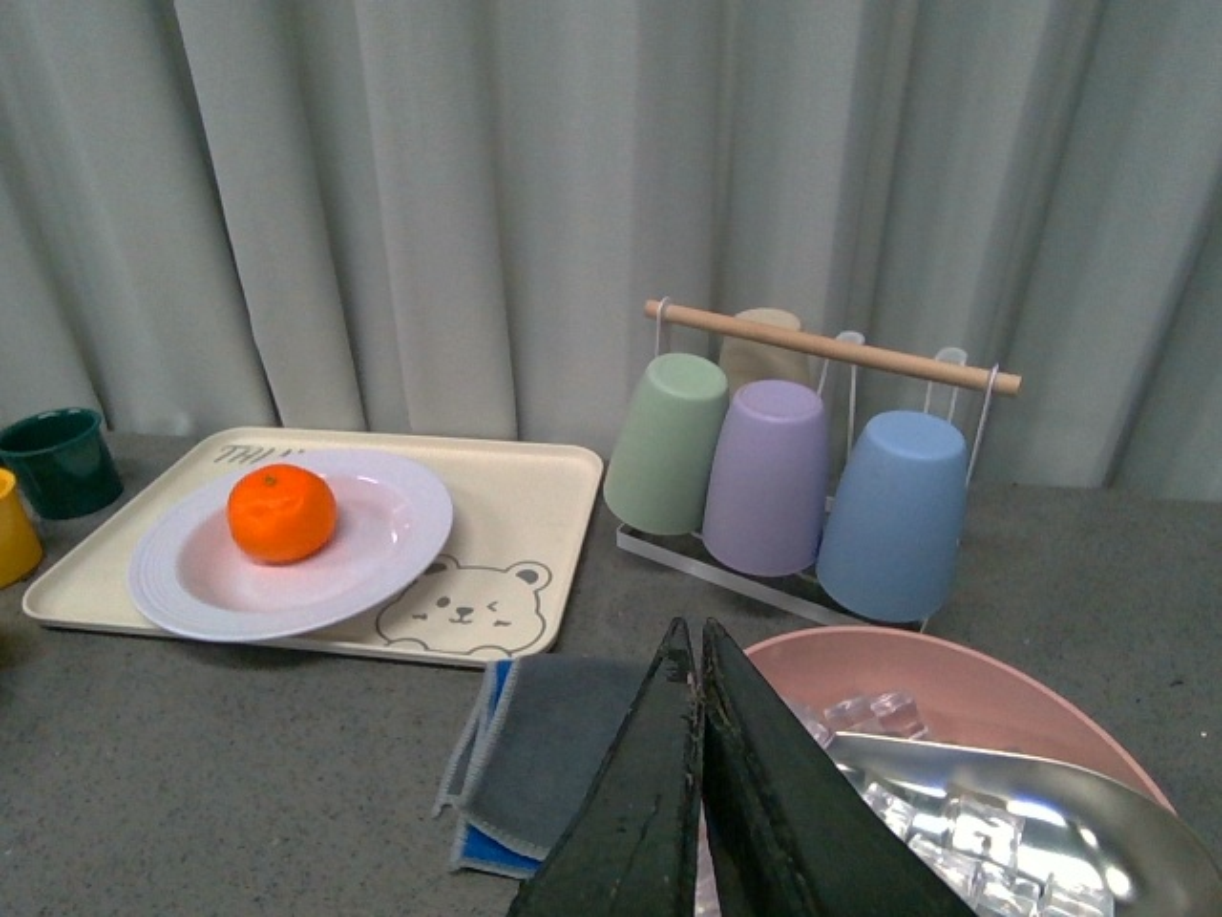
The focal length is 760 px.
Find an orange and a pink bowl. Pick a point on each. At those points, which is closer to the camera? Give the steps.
Orange: at (281, 511), depth ≈ 54.0 cm
Pink bowl: at (978, 702), depth ≈ 35.4 cm
Depths: 35.4 < 54.0
Closer to the camera: pink bowl
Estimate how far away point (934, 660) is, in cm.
36.0
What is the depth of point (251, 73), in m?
0.540
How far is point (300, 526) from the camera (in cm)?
54.6
